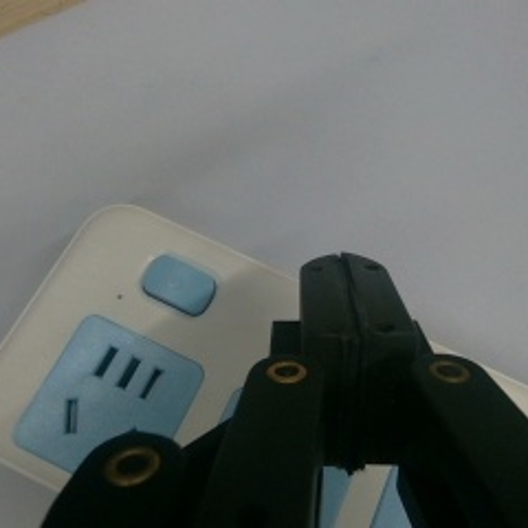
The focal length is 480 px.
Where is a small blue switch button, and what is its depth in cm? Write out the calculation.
Location: (179, 284)
Opposite edges: (147, 269), (210, 300)
Size in the image = sqrt((210 - 147)**2 + (300 - 269)**2) = 70 px
True size ~ 1.9 cm
Depth = focal length * true size / size in the image = 480 * 1.9 / 70 = 13.0 cm
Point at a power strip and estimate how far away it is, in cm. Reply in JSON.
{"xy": [130, 348], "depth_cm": 11.8}
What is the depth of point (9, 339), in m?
0.12
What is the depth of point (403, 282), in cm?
16.2
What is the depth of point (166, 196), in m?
0.17
